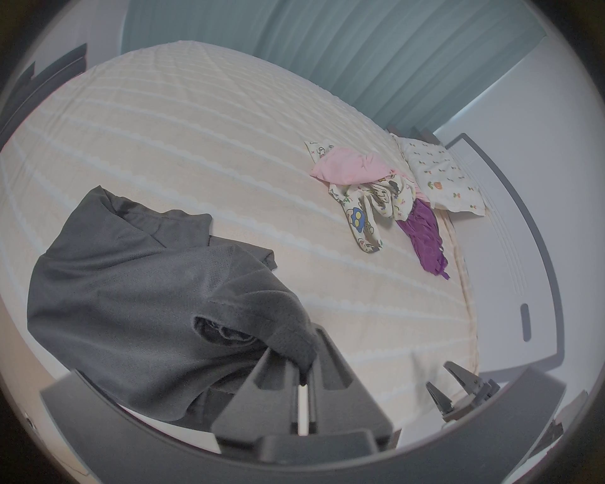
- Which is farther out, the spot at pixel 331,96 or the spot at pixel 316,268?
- the spot at pixel 331,96
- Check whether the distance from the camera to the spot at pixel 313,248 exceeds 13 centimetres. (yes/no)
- yes
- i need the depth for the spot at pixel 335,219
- It's about 29.9 centimetres away.
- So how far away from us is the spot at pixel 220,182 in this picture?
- Approximately 22.1 centimetres.
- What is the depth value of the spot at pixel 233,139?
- Looks like 26.6 centimetres.
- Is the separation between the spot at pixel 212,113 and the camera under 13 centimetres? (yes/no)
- no
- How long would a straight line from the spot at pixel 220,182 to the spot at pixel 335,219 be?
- 20.5 centimetres or so.
